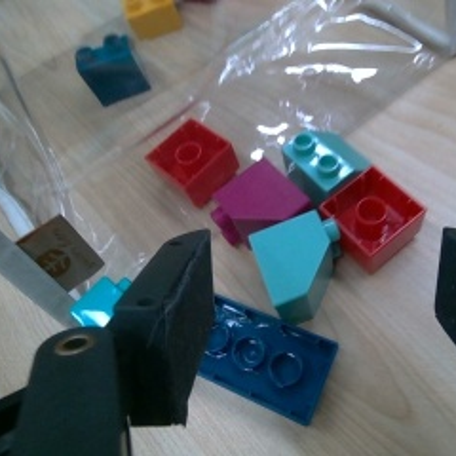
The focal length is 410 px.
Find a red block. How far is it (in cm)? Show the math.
Location: (379, 213)
Edge pixels: (345, 189), (401, 245)
Apparent span = sqrt((401 - 345)^2 + (245 - 189)^2) = 79 px
Actual span ≈ 3.3 cm
Depth = focal length * actual span / apparent span = 410 * 3.3 / 79 = 17.1 cm
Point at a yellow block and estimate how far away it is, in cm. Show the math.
Location: (147, 21)
Edge pixels: (128, 19), (181, 19)
Apparent span = 181 - 128 = 53 px
Actual span ≈ 3.3 cm
Depth = focal length * actual span / apparent span = 410 * 3.3 / 53 = 25.5 cm
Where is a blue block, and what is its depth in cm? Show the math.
Location: (266, 360)
Edge pixels: (247, 398), (278, 320)
Apparent span = sqrt((278 - 247)^2 + (398 - 320)^2) = 84 px
Actual span ≈ 3.0 cm
Depth = focal length * actual span / apparent span = 410 * 3.0 / 84 = 14.6 cm
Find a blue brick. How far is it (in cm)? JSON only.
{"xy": [325, 164], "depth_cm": 17.5}
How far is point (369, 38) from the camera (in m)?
0.25
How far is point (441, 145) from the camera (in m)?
0.21
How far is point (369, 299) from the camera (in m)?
0.18
